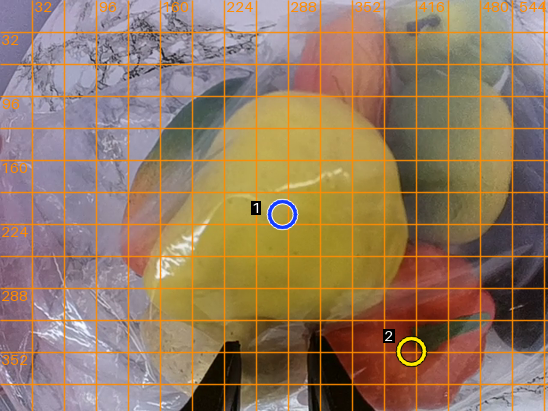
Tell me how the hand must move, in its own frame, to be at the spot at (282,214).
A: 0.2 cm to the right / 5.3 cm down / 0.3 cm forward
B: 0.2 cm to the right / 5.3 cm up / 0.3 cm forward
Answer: B
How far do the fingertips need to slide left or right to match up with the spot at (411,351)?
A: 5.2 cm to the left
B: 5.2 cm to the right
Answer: B
